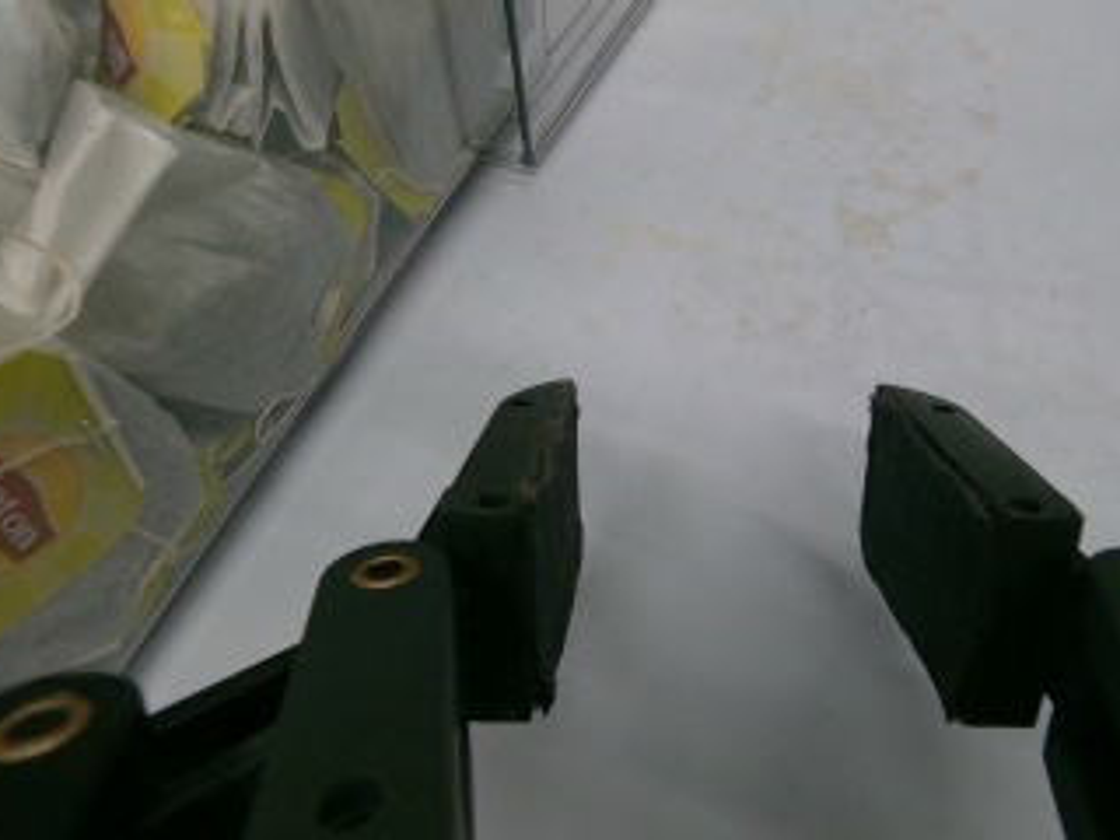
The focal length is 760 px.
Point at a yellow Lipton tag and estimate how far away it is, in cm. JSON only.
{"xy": [162, 68], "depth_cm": 9.4}
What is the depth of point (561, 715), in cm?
10.5
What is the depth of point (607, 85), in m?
0.180
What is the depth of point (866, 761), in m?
0.102
